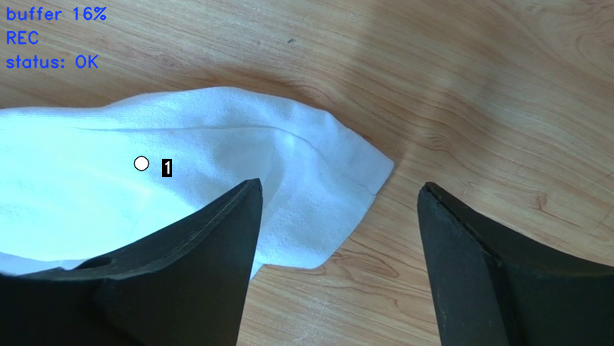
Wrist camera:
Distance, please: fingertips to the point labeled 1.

about 92 mm

